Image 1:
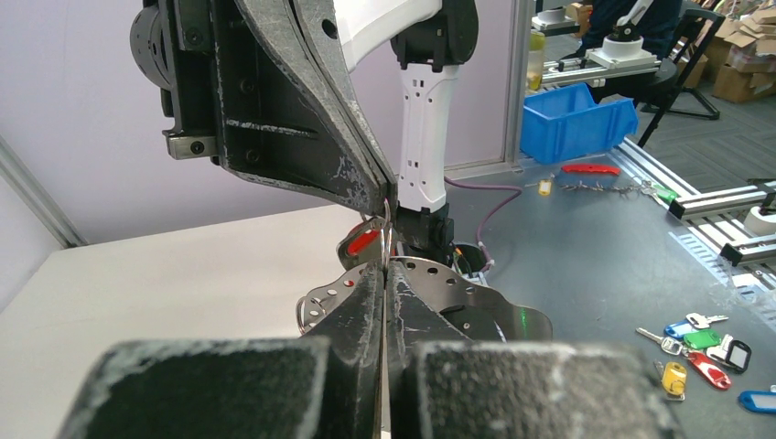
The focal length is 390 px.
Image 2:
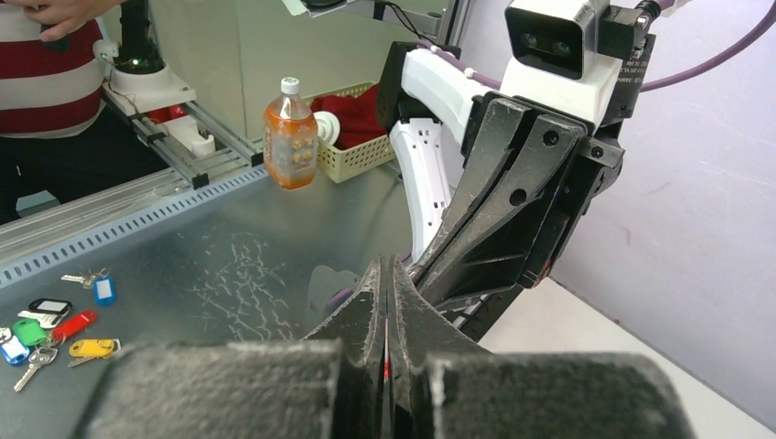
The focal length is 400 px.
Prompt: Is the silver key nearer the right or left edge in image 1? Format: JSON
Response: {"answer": "right"}

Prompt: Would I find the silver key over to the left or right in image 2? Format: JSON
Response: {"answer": "left"}

